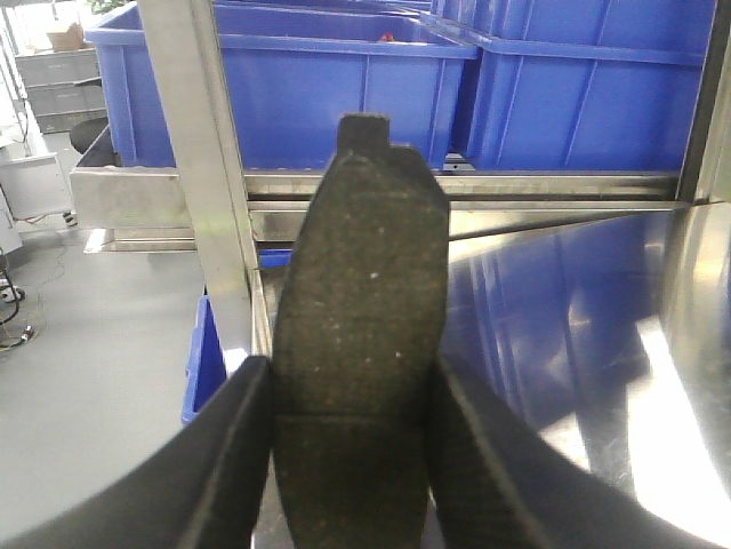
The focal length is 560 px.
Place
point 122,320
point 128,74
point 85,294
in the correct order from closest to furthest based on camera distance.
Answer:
point 128,74 < point 122,320 < point 85,294

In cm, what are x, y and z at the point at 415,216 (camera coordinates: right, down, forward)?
(1.2, -0.6, 10.6)

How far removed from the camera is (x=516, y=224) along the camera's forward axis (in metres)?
0.701

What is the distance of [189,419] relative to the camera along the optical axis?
91.0cm

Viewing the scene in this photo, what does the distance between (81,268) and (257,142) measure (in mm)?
1937

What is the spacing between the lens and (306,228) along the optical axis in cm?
10.7

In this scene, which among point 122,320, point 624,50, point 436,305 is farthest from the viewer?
point 122,320

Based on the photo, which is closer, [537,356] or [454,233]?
[537,356]

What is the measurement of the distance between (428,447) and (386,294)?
3.2 cm

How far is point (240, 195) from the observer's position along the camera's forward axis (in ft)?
2.014

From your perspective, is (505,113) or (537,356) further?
(505,113)

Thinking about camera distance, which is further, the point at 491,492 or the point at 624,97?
the point at 624,97

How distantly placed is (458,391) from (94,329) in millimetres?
2091

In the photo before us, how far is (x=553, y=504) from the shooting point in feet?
0.220

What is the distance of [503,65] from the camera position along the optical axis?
696 mm

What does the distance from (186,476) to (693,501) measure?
1.236 ft

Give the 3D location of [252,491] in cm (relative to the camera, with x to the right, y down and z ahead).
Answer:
(-1.8, 4.2, 10.0)

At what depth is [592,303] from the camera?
547 mm

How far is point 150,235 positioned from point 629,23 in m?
0.640

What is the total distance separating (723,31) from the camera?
0.637 m

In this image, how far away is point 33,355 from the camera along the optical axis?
185.4cm

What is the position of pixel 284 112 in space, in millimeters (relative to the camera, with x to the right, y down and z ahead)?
(-87, -175, 717)

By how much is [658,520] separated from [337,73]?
687 millimetres
